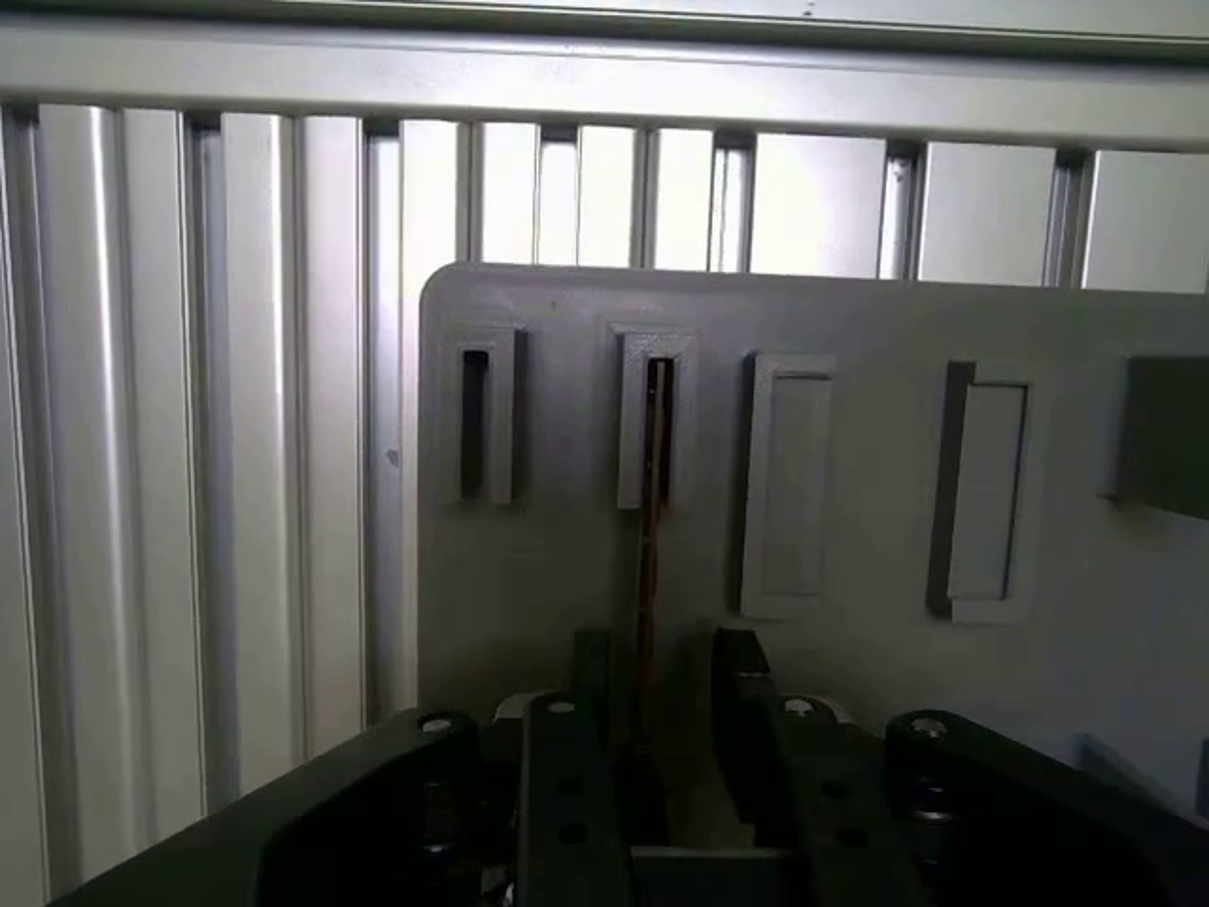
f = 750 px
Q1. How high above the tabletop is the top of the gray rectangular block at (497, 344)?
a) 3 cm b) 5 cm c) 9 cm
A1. a

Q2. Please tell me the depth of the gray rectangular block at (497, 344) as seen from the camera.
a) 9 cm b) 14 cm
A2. b

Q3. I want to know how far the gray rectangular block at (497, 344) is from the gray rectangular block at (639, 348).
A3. 3 cm

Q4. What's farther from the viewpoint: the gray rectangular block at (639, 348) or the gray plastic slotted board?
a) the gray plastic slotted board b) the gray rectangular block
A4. a

